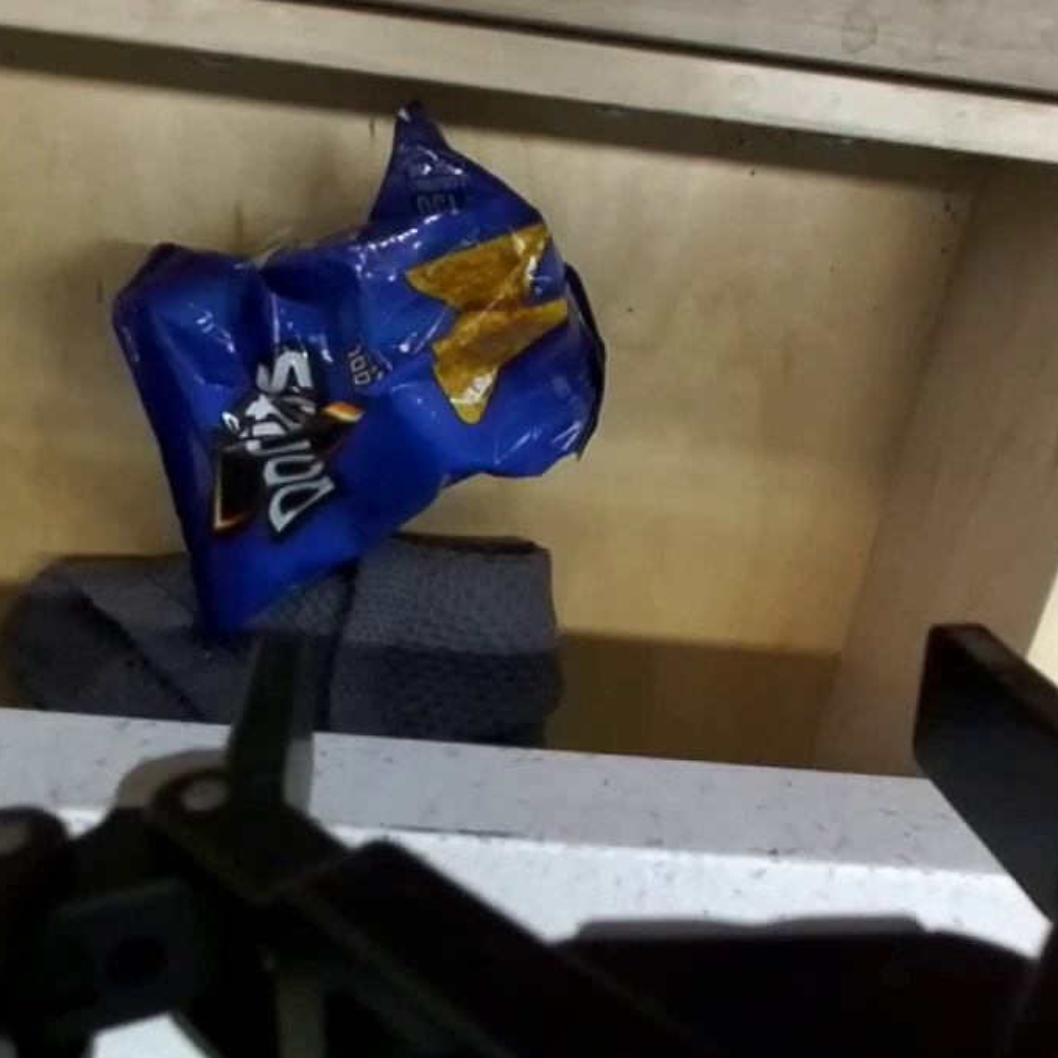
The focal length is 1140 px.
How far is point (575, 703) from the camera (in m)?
0.39
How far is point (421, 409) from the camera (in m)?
0.29
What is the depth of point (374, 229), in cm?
28.9
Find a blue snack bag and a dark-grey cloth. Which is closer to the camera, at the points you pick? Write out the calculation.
Blue snack bag: at (368, 368), depth: about 29.1 cm
Dark-grey cloth: at (424, 625), depth: about 34.3 cm
Comparison: 29.1 < 34.3
Closer to the camera: blue snack bag
